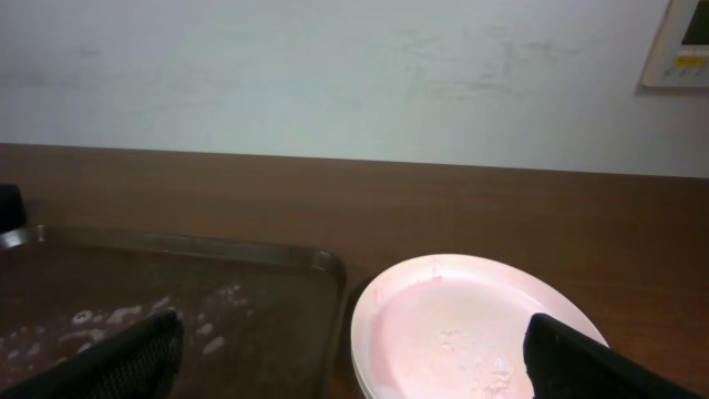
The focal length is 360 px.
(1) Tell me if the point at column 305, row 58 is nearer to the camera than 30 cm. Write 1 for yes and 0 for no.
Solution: 0
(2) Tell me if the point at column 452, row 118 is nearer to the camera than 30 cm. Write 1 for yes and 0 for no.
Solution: 0
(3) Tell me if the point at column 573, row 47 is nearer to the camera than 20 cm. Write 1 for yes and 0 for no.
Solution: 0
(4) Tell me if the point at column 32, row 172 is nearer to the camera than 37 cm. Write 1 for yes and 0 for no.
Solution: 0
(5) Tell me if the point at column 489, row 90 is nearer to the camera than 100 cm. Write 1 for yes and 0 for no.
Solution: 1
